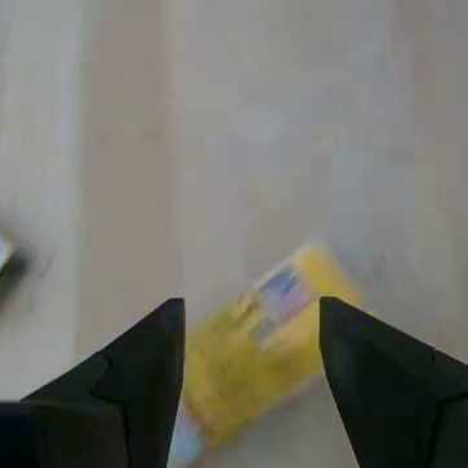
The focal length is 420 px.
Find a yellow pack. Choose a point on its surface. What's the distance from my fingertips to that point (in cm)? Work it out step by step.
Where the fingertips would meet: at (249, 311), depth ≈ 11.0 cm
Yellow pack: at (254, 359), depth ≈ 13.3 cm
Forward = object depth - fingertip depth = 13.3 - 11.0 = 2.3 cm
Right of the fingertips ≈ 0.4 cm
Down from the fingertips ≈ 1.9 cm
Total distance = √(forward² + right² + down²) = √(2.3² + 0.4² + 1.9²) = 3.0 cm
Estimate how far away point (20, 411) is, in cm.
3.5
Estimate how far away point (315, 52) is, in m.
0.164
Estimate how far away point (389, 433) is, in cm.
7.1
